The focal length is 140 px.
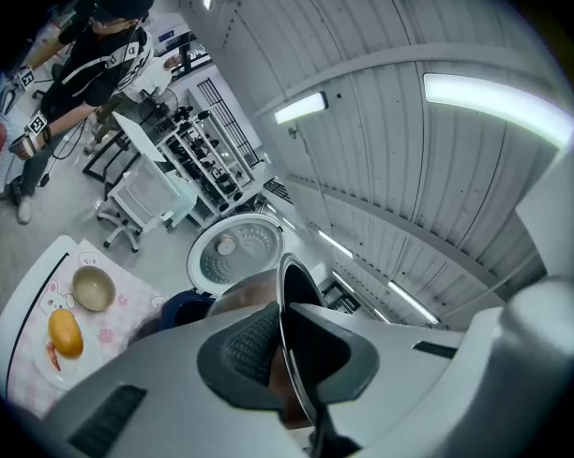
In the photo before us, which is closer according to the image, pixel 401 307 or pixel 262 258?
pixel 262 258

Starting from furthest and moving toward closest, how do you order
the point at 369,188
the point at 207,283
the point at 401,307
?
the point at 401,307 > the point at 369,188 > the point at 207,283

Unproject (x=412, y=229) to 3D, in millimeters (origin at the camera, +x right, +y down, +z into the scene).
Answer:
(1754, -13, 1631)

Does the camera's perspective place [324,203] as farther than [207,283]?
Yes

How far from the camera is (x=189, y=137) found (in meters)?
2.369

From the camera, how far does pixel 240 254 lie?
352 mm

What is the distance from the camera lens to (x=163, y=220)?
3.416 ft

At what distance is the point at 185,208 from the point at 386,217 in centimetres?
305.7

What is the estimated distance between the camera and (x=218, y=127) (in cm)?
250.8

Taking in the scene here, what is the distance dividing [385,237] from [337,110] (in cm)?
226.7

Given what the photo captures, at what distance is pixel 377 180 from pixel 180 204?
289.7 centimetres

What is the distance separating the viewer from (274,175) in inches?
153.62

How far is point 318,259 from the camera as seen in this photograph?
497.4 centimetres

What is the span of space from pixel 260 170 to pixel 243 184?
63.0 cm

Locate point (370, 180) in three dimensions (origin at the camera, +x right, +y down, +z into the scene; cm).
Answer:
(126.2, -74.7, 194.5)

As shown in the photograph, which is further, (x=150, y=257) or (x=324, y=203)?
(x=324, y=203)

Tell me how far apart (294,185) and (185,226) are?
3.004 metres

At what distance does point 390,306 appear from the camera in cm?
365.1

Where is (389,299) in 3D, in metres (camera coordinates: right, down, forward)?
(3.063, 2.055, 3.427)

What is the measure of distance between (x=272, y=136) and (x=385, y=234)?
3442 mm

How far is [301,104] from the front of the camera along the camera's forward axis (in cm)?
144.2

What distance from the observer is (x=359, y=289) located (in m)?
4.547

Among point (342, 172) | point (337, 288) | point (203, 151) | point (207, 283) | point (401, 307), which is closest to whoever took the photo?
point (207, 283)
